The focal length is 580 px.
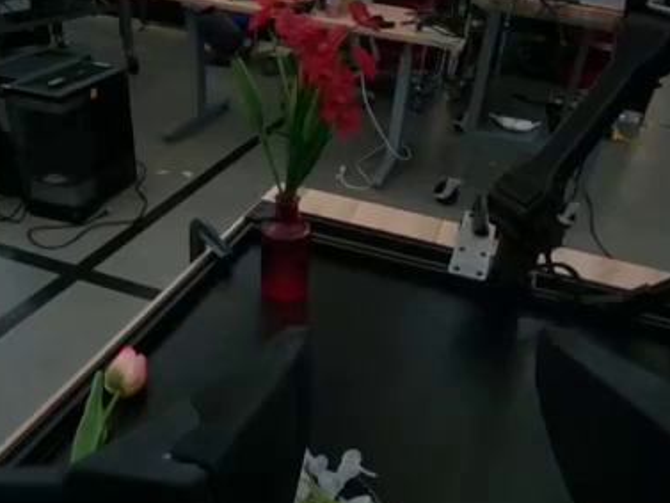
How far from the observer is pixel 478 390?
1.963 feet

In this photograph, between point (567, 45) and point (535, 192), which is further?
point (567, 45)

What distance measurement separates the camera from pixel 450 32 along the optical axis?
8.846 ft

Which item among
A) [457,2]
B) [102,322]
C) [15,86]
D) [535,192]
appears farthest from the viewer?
[457,2]

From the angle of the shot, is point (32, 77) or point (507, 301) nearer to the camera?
point (507, 301)

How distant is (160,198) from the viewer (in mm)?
2698

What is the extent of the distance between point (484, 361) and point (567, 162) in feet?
0.867

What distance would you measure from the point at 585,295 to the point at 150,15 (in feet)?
17.557

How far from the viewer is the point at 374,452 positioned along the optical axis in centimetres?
52.4

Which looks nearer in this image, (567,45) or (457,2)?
(457,2)

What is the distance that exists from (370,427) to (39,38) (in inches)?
160.59

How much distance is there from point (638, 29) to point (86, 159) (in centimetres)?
221.9

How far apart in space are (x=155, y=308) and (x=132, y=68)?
4.091 metres

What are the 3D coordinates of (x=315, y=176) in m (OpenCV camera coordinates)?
(-0.096, -0.392, 3.060)

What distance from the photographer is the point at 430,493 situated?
1.607 feet

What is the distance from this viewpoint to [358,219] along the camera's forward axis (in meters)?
0.894

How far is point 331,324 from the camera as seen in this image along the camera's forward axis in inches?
26.60

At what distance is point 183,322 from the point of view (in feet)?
2.170

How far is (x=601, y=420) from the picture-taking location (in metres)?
0.078

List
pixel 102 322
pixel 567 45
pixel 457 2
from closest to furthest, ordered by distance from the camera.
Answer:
pixel 102 322 < pixel 457 2 < pixel 567 45

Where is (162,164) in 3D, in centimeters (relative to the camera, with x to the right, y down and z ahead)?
(-87.1, -44.3, 301.2)

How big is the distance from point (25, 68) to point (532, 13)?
205.9cm

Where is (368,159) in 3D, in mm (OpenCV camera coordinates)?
(200, -528, 3303)
